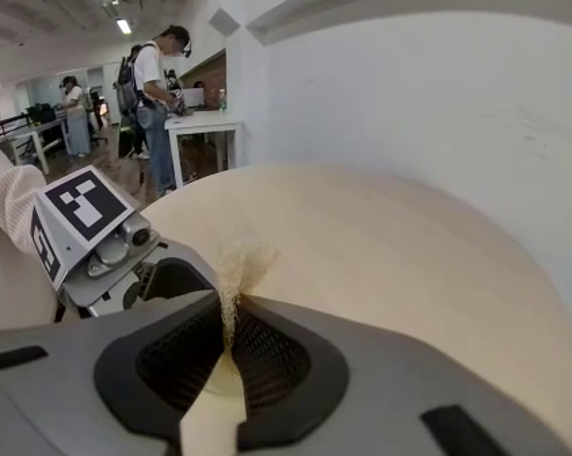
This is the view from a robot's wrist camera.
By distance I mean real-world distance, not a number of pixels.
Measured point to point, point (60, 61) and point (156, 165) are 538 cm apart.
Measured point to point, point (324, 148) and point (99, 279) are 106 cm apart.
Measured point to point, point (279, 134) and point (152, 43) are 113 cm apart.
Along the camera's viewing axis, point (324, 148) is 101 cm out.
